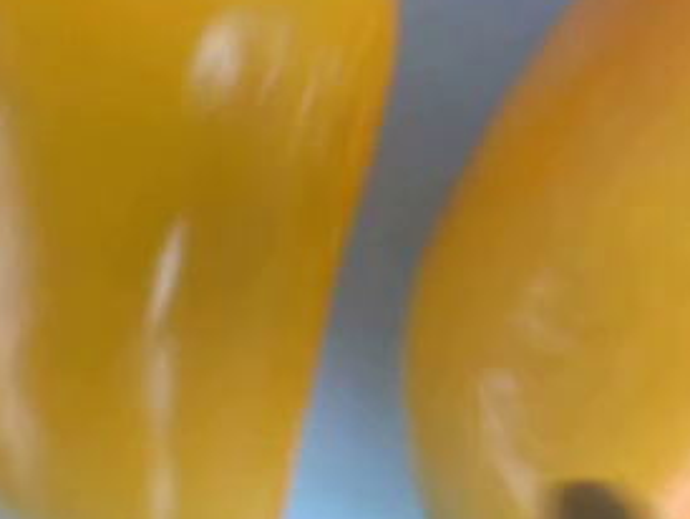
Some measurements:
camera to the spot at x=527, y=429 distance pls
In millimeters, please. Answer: 185 mm
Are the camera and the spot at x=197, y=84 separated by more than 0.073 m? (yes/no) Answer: yes
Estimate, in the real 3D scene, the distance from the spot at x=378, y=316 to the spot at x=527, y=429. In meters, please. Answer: 0.05 m
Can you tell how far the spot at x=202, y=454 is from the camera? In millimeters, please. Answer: 196 mm
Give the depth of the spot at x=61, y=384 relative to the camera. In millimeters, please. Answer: 188 mm
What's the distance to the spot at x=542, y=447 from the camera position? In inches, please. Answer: 7 in
